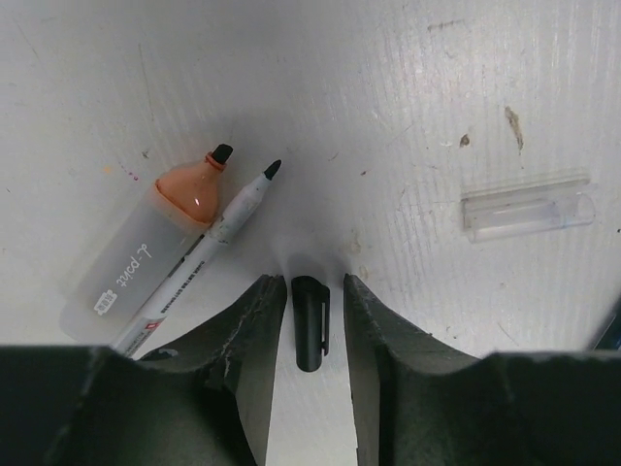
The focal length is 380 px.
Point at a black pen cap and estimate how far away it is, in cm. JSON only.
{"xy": [311, 296], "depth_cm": 14.8}
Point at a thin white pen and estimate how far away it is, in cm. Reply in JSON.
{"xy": [153, 311], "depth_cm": 15.0}
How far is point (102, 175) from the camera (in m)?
0.14
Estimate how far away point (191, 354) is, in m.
0.07
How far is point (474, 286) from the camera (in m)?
0.15
